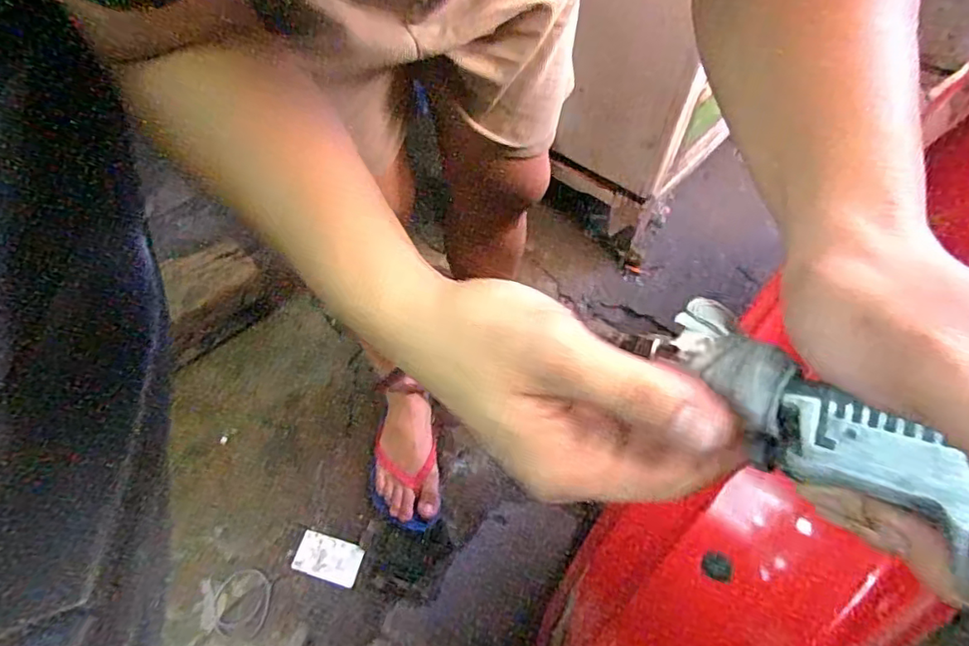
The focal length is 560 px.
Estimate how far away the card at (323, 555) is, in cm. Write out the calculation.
Opposite edges: (297, 548), (359, 569)
Real size ≈ 10.1 cm
Size in pixels = sqrt((359 - 297)^2 + (569 - 548)^2) = 65 px
Distance = focal length * real size / size in pixels = 560 * 10.1 / 65 = 87.0 cm
